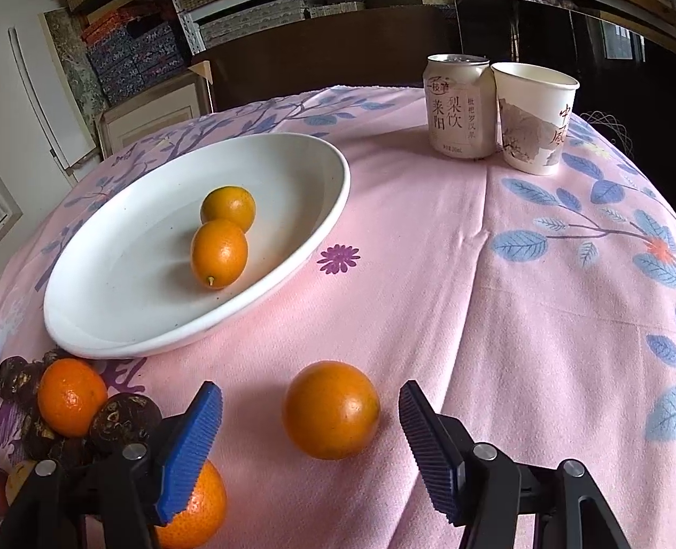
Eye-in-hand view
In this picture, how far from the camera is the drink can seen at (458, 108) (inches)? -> 9.1
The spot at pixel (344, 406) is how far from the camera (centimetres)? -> 10.2
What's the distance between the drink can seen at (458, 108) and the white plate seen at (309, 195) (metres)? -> 0.144
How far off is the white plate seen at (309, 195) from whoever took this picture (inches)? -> 9.4
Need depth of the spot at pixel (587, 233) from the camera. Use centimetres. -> 16.8
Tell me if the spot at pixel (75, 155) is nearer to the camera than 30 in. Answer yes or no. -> No.
